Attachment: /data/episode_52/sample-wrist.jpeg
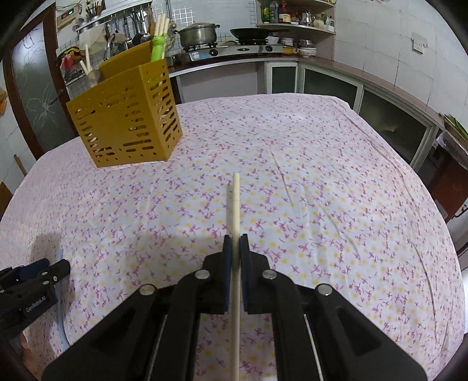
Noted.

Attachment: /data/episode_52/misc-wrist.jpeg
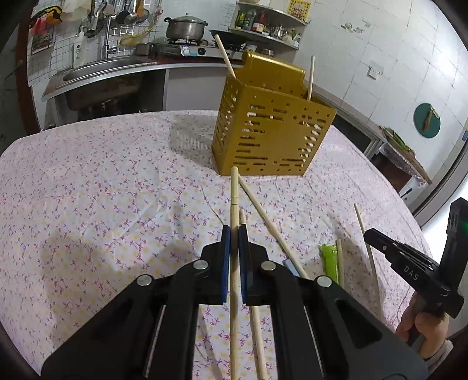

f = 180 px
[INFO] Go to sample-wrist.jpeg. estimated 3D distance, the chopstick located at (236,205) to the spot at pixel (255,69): 1213 mm
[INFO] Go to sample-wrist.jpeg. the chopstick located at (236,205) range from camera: 152 mm
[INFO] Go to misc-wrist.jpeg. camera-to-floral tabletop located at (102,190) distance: 180 mm
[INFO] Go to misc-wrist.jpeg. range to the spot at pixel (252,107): 188 mm
